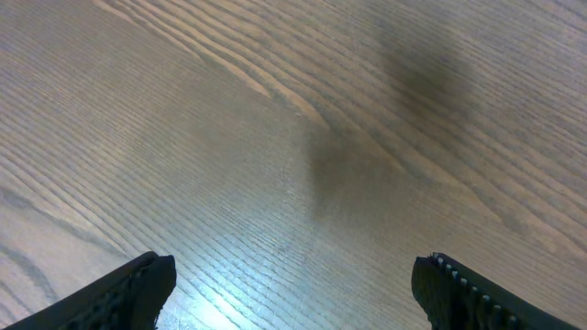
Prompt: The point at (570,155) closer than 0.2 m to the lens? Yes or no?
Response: No.

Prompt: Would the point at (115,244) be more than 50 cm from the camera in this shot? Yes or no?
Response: No.

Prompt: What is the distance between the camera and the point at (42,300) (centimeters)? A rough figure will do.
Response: Roughly 25 cm.

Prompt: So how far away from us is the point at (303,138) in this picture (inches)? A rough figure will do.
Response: It's roughly 10 in from the lens.

